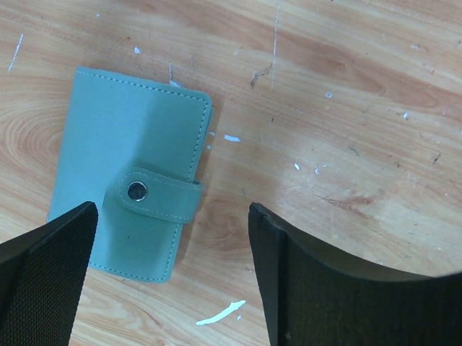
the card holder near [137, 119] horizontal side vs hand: left
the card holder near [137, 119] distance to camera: 15.7 centimeters
